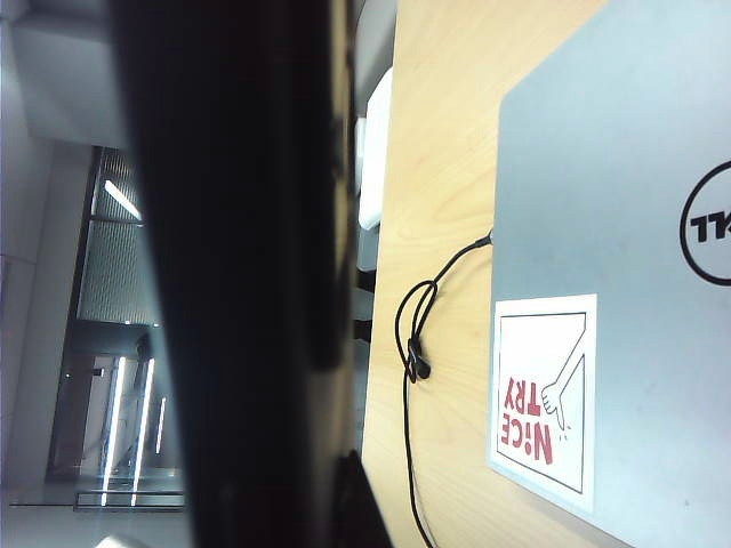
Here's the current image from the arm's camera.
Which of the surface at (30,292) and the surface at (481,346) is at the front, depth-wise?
The surface at (481,346).

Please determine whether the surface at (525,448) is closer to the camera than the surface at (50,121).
Yes.

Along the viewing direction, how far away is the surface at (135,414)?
About 14.7 ft.

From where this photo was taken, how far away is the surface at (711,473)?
About 0.5 ft.

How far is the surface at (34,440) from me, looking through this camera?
About 13.8 ft.

